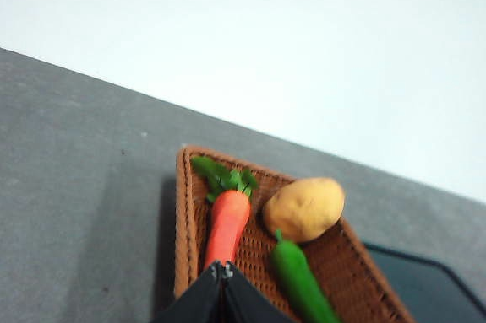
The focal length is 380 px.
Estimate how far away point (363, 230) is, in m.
0.58
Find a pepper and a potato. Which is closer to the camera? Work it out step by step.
Pepper: at (308, 289), depth ≈ 33.1 cm
Potato: at (304, 209), depth ≈ 39.3 cm
Depths: 33.1 < 39.3
Closer to the camera: pepper
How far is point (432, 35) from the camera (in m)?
0.78
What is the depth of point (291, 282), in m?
0.34
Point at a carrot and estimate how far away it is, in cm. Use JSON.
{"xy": [228, 226], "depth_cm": 35.2}
